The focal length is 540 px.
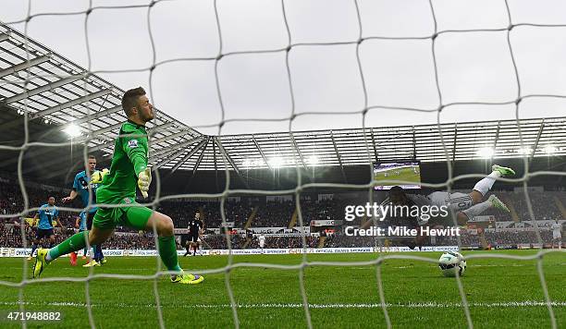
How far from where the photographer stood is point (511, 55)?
2.98 m

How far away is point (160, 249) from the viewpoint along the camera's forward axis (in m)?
4.89

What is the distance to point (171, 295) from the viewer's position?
5371 mm

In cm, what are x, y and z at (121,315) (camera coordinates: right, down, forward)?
(-125, 117, 413)

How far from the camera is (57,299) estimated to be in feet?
16.7

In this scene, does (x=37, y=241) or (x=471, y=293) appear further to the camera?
(x=37, y=241)

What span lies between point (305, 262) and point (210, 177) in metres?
39.3

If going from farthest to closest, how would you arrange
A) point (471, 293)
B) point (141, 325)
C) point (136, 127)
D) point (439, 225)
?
1. point (439, 225)
2. point (471, 293)
3. point (136, 127)
4. point (141, 325)

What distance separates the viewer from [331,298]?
5.09 meters

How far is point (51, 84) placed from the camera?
20.2 metres

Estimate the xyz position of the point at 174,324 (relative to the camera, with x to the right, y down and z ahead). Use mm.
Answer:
(-745, 1100, 3672)

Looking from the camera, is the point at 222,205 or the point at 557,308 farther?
the point at 557,308

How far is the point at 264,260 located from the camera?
20359 mm

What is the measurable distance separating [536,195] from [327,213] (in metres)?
15.1

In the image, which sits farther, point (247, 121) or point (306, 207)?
point (306, 207)

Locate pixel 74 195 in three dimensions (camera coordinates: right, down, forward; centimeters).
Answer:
(-317, 47, 813)

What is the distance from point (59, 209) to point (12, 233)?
89.0 ft

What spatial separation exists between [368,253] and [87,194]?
2153cm

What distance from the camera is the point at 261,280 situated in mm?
7477

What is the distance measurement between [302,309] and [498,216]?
36.1 metres

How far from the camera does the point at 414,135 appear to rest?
93.5 feet

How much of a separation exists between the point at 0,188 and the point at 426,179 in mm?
27128

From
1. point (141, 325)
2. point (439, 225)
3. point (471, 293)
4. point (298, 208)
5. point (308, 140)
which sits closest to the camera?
point (298, 208)
